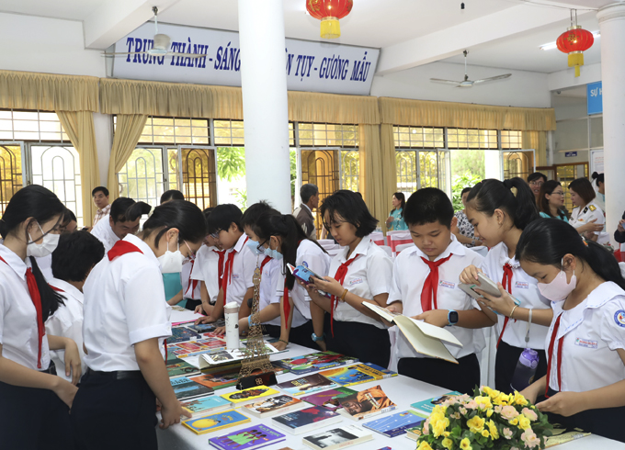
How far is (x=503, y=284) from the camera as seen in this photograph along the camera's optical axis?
222 centimetres

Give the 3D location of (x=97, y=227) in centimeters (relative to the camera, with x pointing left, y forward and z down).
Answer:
(191, 486, 2)

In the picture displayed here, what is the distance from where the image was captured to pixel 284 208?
4.30 metres

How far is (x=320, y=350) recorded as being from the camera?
2.97m

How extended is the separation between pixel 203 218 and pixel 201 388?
2.43ft

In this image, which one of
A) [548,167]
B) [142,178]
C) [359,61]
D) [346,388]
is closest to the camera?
[346,388]

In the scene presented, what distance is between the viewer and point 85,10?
24.8 ft

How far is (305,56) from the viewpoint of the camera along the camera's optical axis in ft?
32.2

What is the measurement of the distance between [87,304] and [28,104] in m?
6.86

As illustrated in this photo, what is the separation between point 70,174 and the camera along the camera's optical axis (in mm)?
8156

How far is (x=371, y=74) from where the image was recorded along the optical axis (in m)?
10.7

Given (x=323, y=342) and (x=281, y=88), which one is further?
(x=281, y=88)

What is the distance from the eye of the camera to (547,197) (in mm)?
5898

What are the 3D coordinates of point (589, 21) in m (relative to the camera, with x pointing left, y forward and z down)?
(-4.73, 9.33, -3.48)

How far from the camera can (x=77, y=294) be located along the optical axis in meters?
2.51

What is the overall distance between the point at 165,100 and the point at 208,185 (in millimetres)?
1574

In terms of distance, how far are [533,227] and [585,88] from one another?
45.1ft

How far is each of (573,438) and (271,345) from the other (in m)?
1.48

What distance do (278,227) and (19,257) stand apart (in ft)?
4.11

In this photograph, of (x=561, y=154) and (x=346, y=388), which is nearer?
(x=346, y=388)

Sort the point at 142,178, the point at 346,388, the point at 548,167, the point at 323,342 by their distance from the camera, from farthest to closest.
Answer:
1. the point at 548,167
2. the point at 142,178
3. the point at 323,342
4. the point at 346,388

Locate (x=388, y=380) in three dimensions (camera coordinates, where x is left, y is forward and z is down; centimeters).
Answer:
(-31, 221, 63)

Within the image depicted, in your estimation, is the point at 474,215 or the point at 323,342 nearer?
the point at 474,215
